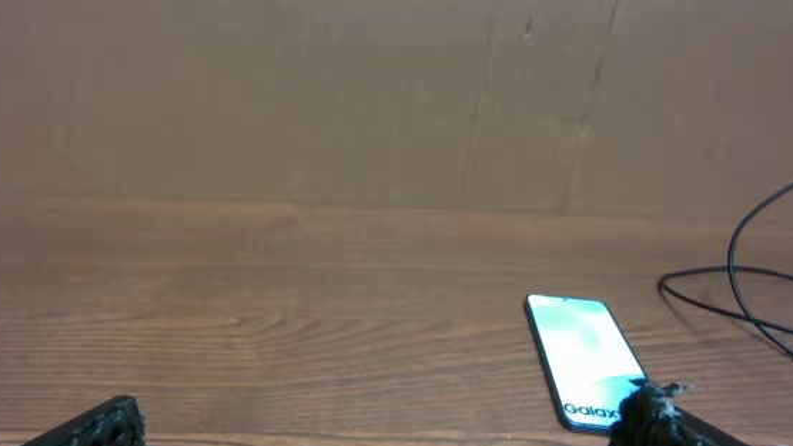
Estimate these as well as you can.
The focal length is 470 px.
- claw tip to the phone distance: 0.33 meters
